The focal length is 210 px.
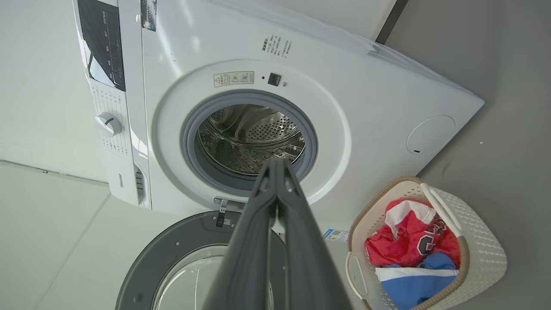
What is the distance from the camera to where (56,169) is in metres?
1.418

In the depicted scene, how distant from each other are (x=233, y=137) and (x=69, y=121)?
3.248ft

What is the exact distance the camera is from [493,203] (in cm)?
41.2

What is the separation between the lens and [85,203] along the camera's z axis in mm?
1326

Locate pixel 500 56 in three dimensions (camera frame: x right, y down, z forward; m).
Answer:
(0.518, -0.218, 0.451)

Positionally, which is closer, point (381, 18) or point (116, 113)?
point (116, 113)

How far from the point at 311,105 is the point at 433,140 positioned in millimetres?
313

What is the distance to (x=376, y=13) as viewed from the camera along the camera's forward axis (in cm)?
83.9

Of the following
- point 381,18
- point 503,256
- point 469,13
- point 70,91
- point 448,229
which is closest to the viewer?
point 503,256

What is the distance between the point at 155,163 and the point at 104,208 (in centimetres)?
113.7

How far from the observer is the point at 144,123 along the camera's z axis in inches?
18.73

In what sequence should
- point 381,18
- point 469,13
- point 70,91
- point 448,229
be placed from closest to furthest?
point 448,229 → point 469,13 → point 381,18 → point 70,91

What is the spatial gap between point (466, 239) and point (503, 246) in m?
0.151

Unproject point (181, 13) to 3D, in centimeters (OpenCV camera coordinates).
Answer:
(-14.5, -22.2, 33.4)

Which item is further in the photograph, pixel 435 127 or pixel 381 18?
pixel 381 18

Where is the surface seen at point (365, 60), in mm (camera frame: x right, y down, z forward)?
(168, -167, 382)

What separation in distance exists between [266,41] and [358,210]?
1.824 ft

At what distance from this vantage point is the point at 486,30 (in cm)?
49.3

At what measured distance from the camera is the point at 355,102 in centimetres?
43.3

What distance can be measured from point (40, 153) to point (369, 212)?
1.903 metres

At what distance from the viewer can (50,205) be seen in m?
1.245

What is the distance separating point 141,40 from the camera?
368 millimetres
